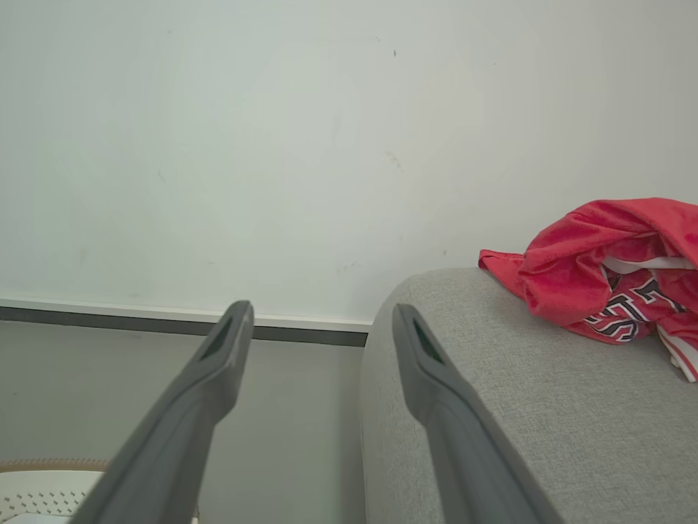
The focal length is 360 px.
- seat position in the image: column 553, row 422
- clothing position in the image: column 625, row 247
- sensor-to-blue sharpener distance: no blue sharpener in this image
- pixel column 8, row 439 z-depth: 0.526 meters
